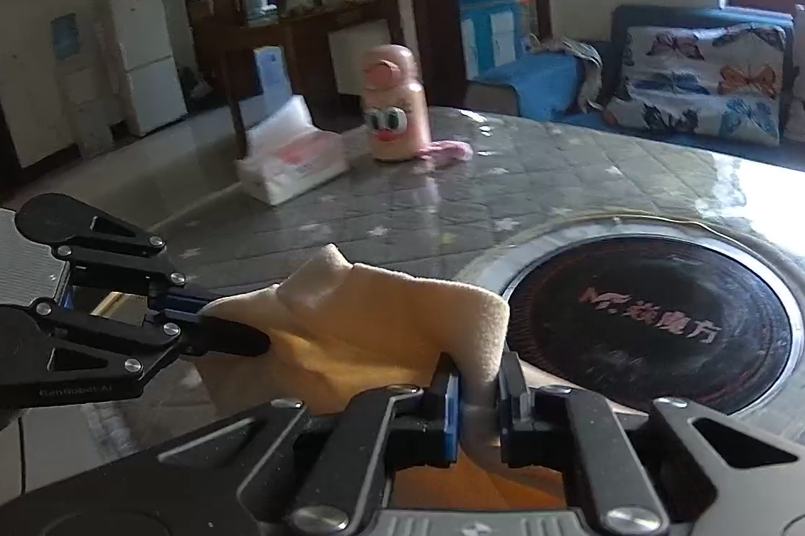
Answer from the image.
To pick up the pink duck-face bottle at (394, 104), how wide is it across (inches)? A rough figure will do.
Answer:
About 3 inches.
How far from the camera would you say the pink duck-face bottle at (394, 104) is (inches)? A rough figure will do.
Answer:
Looks like 27 inches.
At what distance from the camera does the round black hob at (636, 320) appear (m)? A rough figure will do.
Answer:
The depth is 0.39 metres.
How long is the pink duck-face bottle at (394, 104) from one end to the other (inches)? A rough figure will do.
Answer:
It comes to about 6 inches.
